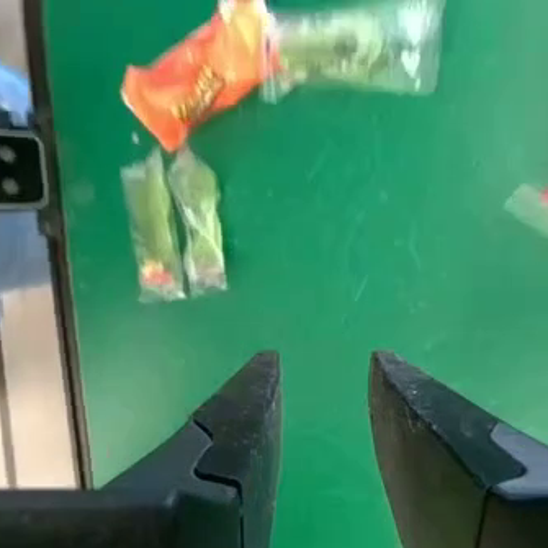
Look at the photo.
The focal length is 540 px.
Turn this photo upside down. Is the gripper then to the left or right of the orange-red packet at pixel [195, 85]? -> left
For someone standing behind the camera and looking the same way, is the pale green twin-pack at pixel [154, 229] to their right or left? -> left
Suppose a grasp at the current spot misses the pale green twin-pack at pixel [154, 229]. Seen from the camera, which side of the empty grasp is the pale green twin-pack at pixel [154, 229] on, right or left? -> left
Scanning the photo bottom row first and moving up, which gets encountered later, the orange-red packet at pixel [195, 85] or the pale green twin-pack at pixel [154, 229]? -> the orange-red packet
